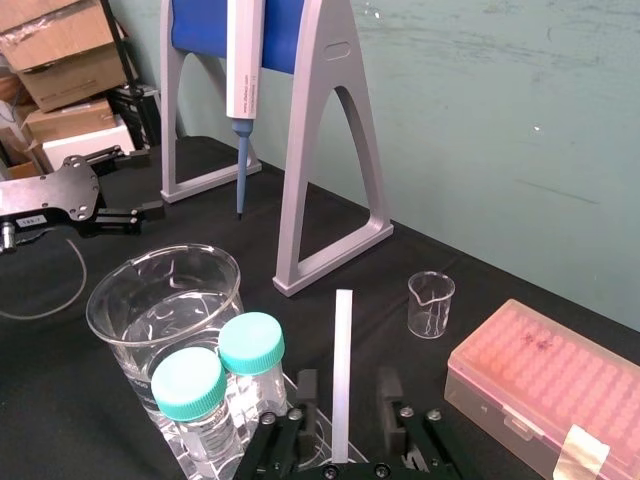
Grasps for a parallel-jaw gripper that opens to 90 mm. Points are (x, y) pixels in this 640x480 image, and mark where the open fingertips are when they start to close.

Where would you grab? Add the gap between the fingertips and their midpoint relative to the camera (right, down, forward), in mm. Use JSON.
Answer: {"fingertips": [[394, 304], [462, 316]], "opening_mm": 60, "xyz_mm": [93, 58, 355]}

